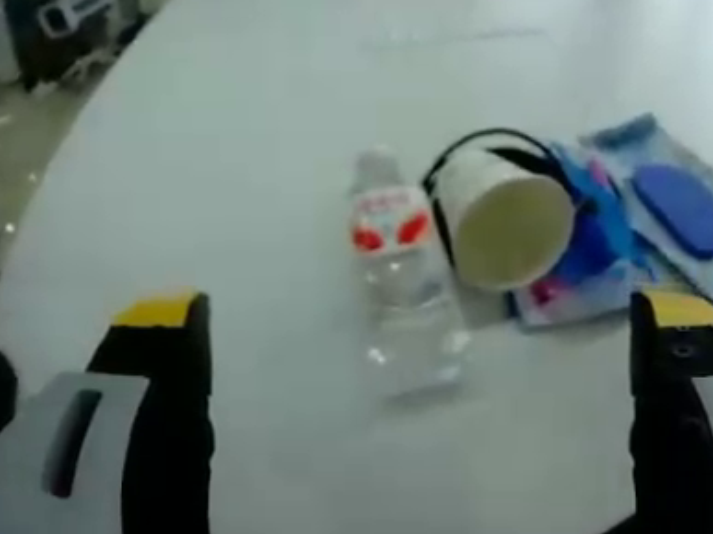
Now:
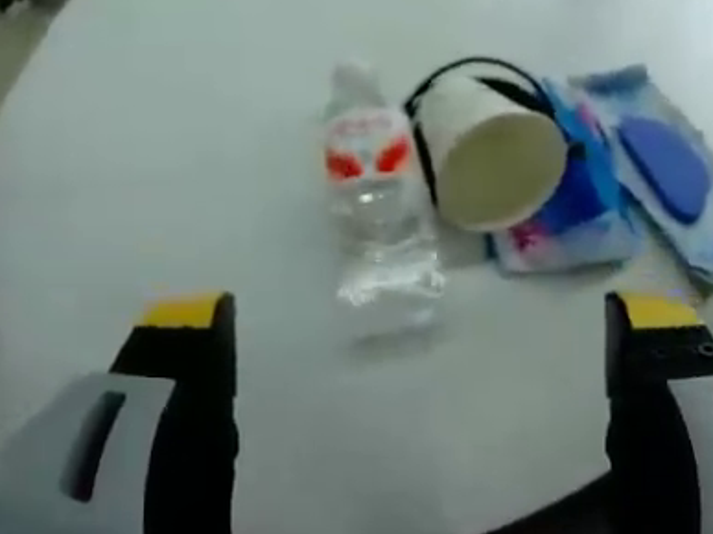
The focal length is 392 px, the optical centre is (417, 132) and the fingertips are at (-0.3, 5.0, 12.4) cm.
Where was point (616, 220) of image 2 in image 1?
[630, 266]
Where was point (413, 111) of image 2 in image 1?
[431, 187]
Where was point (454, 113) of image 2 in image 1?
[466, 184]
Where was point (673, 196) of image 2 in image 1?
[689, 235]
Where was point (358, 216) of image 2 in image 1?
[382, 284]
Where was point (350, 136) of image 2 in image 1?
[373, 213]
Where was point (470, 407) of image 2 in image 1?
[498, 456]
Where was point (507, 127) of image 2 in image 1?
[515, 192]
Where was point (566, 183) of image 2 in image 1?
[579, 238]
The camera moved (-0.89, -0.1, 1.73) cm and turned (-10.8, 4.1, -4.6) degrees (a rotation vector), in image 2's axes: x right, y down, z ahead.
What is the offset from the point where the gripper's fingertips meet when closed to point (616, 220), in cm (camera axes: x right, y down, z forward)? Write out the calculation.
Match in image 1: (630, 266)
Lens distortion: too large to triangulate
Depth by eye ~ 19.9 cm
Right of the camera ~ 11.4 cm
Down from the camera ~ 5.0 cm
From the fingertips = (right, down, depth) - fingertips = (11.4, 5.0, 19.9) - (-0.3, 5.0, 12.4) = (11.7, 0.0, 7.5) cm
Between the fingers? no
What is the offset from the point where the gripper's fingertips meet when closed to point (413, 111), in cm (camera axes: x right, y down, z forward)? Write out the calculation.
Match in image 1: (431, 187)
Lens distortion: too large to triangulate
Depth by eye ~ 27.1 cm
Right of the camera = (x - centre x) * depth / focal length = (413 - 417) * 27.1 / 392 = -0.3 cm
Down from the camera = (y - centre y) * depth / focal length = (111 - 132) * 27.1 / 392 = -1.5 cm
From the fingertips = (right, down, depth) - fingertips = (-0.3, -1.5, 27.1) - (-0.3, 5.0, 12.4) = (0.0, -6.5, 14.7) cm
Between the fingers? no
